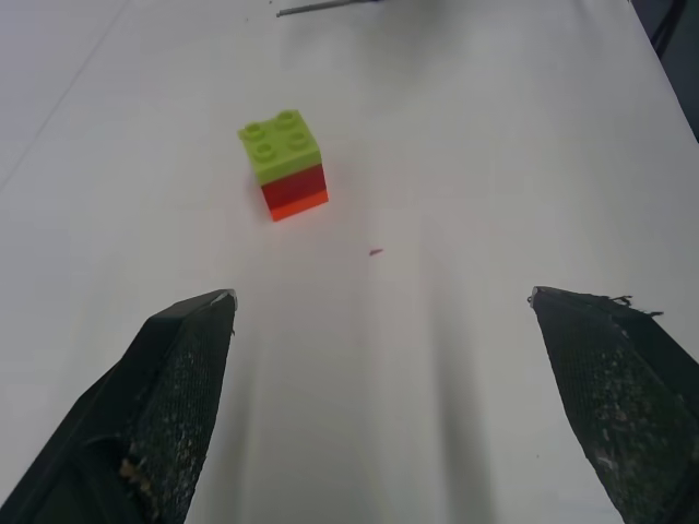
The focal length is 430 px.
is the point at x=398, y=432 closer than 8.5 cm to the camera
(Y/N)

N

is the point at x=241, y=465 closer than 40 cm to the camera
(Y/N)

Y

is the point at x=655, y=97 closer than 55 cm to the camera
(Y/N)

Y

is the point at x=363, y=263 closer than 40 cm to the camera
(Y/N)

Y

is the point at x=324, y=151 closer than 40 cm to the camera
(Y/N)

Y

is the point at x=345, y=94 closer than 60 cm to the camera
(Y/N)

Y

